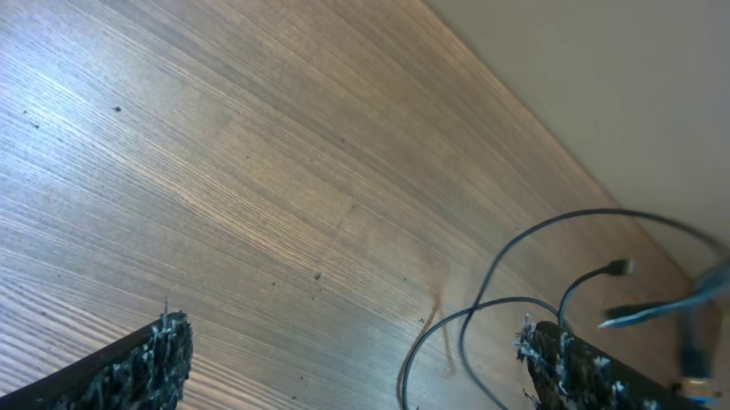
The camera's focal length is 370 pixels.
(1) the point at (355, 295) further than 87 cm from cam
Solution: no
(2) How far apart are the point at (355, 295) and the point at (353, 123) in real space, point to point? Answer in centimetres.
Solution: 20.6
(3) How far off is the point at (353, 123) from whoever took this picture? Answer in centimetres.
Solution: 44.5
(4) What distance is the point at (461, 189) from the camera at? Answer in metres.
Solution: 0.517
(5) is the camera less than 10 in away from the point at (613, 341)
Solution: no
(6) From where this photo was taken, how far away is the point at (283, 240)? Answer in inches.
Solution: 15.9
